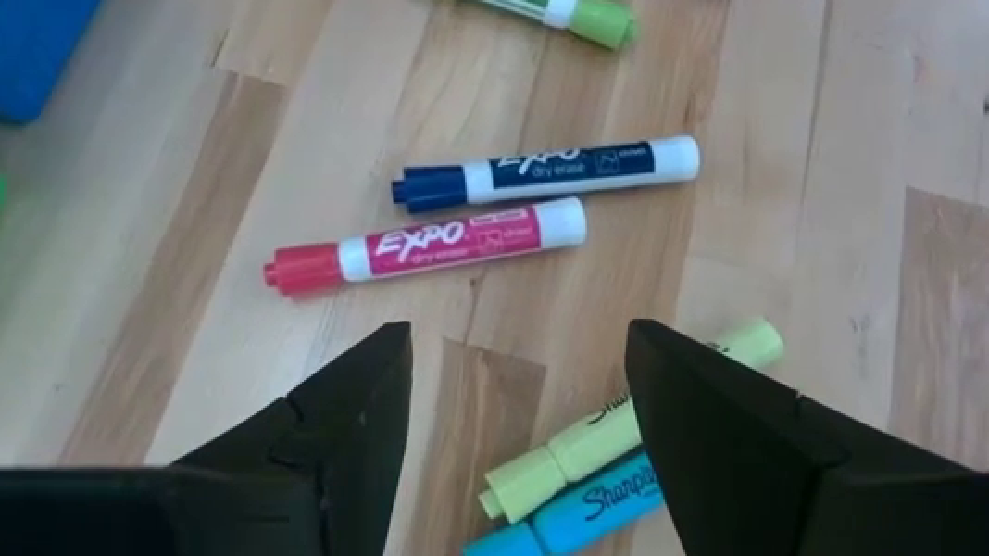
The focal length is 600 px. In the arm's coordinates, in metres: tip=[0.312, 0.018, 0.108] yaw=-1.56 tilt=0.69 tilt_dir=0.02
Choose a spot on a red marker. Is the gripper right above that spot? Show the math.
Red marker: at (426, 249)
Spot straight below the gripper: (501, 407)
Offset right in the picture ≈ -0.027 m
Offset up in the picture ≈ 0.055 m
Picture right, in the arm's axes = (cos(yaw), sin(yaw)) = (cos(-1.56), sin(-1.56)) = (0.011, -1.000)
Picture up, in the arm's axes = (-sin(yaw), cos(yaw)) = (1.000, 0.011)
Move = offset right × picture right + offset up × picture up = -0.027 × (0.011, -1.000) + 0.055 × (1.000, 0.011) = (0.055, 0.028) m
New position = tip + move = (0.312, 0.018) + (0.055, 0.028) = (0.367, 0.046) m
Distance to move = √(0.055² + 0.028²) = 0.062 m
Lined up (within 0.02 m)? 0.062 ≥ 0.02, so no
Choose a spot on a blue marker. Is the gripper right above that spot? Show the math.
Blue marker: at (545, 171)
Spot straight below the gripper: (501, 407)
Offset right in the picture ≈ 0.017 m
Offset up in the picture ≈ 0.087 m
Picture right, in the arm's axes = (cos(yaw), sin(yaw)) = (cos(-1.56), sin(-1.56)) = (0.011, -1.000)
Picture up, in the arm's axes = (-sin(yaw), cos(yaw)) = (1.000, 0.011)
Move = offset right × picture right + offset up × picture up = 0.017 × (0.011, -1.000) + 0.087 × (1.000, 0.011) = (0.087, -0.016) m
New position = tip + move = (0.312, 0.018) + (0.087, -0.016) = (0.399, 0.002) m
Distance to move = √(0.087² + (-0.016)²) = 0.088 m
Lined up (within 0.02 m)? 0.088 ≥ 0.02, so no
